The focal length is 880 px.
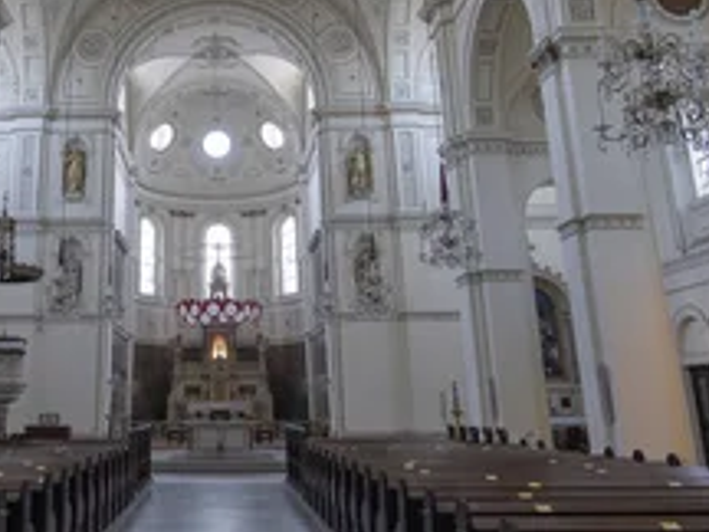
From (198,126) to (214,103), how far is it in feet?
3.65

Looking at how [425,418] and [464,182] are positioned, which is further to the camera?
[425,418]

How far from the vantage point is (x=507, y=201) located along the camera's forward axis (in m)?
15.8

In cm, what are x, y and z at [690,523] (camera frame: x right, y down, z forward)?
(149, 113, 462)

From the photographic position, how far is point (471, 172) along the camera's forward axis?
15814mm

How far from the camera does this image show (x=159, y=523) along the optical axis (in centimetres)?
1116

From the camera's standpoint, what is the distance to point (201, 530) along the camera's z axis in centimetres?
1059

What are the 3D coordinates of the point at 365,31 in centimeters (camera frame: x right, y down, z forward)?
(24, -613, 2243)

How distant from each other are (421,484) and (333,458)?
14.2 ft

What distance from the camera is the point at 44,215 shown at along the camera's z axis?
2143 cm

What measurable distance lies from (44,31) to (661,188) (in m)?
15.0

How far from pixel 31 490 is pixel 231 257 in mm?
27160

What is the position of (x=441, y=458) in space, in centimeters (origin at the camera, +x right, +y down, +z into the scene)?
(80, 191, 981)

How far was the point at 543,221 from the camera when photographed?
27.0m

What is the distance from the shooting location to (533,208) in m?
27.2

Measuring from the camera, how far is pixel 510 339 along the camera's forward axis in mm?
14982

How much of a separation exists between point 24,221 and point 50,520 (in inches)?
624

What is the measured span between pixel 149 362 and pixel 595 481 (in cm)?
2527

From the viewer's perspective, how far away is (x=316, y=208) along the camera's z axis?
83.4ft
